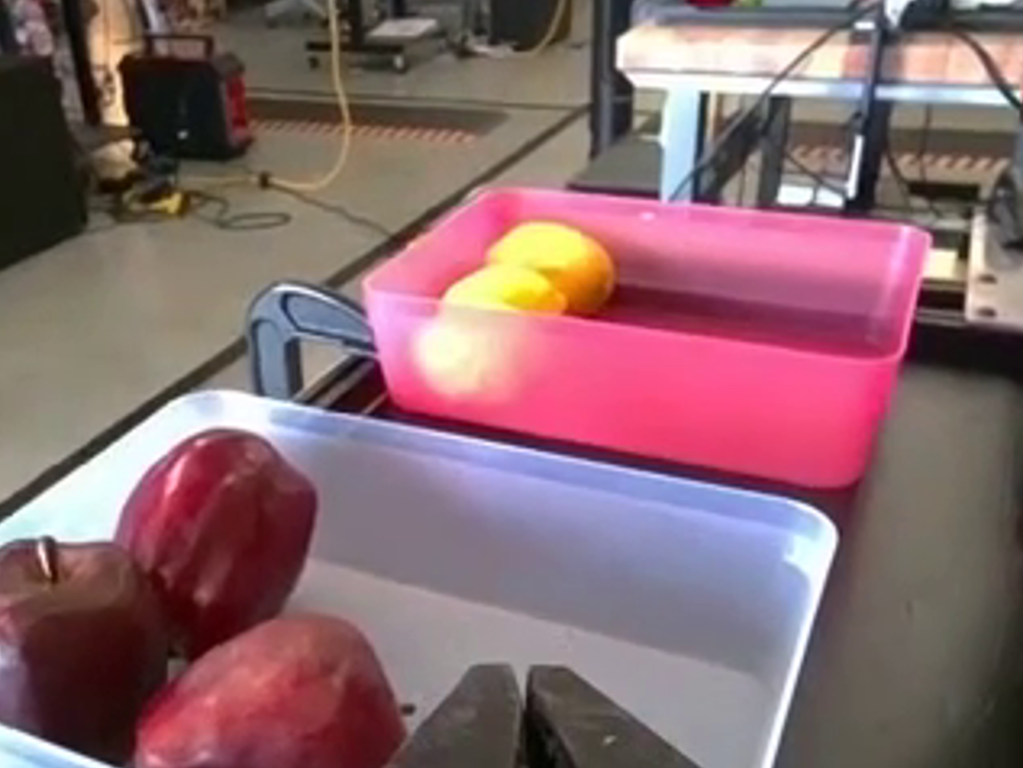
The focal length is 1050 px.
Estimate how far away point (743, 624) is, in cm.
36.2
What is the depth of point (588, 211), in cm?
62.8
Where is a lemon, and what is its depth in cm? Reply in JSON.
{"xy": [550, 250], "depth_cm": 60.7}
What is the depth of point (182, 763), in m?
0.282
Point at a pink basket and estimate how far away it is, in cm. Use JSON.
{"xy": [730, 369], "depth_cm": 44.6}
